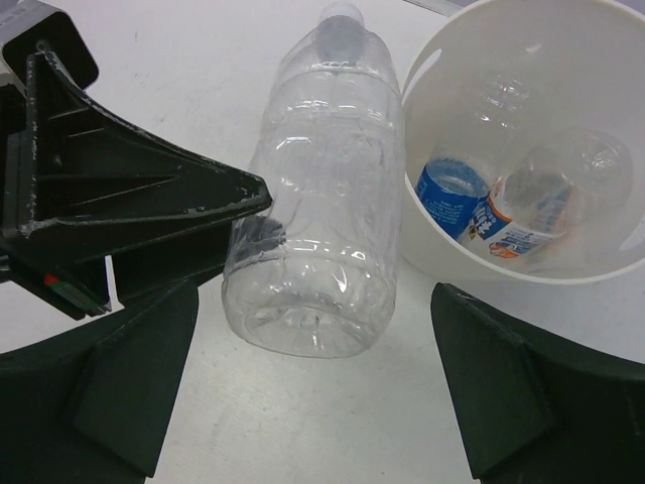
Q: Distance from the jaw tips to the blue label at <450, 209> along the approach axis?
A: ~0.183 m
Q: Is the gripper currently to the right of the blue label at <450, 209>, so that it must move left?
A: no
